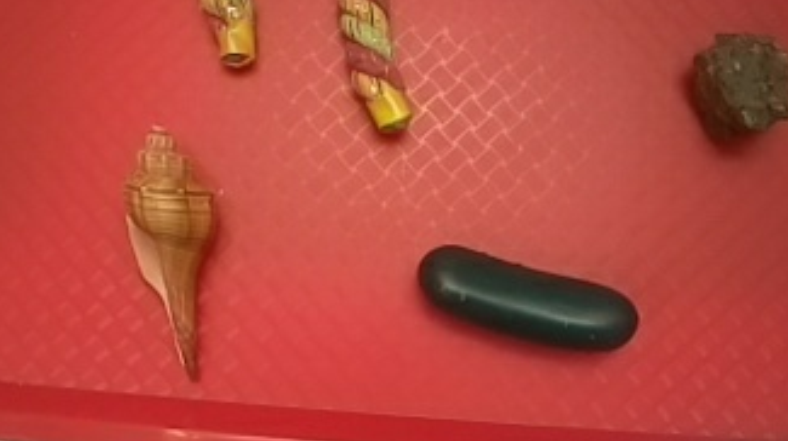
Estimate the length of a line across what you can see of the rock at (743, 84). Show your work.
True size ≈ 3.5 cm
Edges: (743, 35), (743, 139)
Apparent size = 139 − 35 = 104 px
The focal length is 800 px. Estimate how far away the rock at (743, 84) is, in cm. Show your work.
Depth = focal length × true size ÷ apparent size = 800 × 3.5 ÷ 104 = 26.9 cm
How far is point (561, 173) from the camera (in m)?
0.278
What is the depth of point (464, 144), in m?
0.280
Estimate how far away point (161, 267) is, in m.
0.264
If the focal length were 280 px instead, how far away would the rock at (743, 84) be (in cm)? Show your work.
Depth = focal length × true size ÷ apparent size = 280 × 3.5 ÷ 104 = 9.4 cm
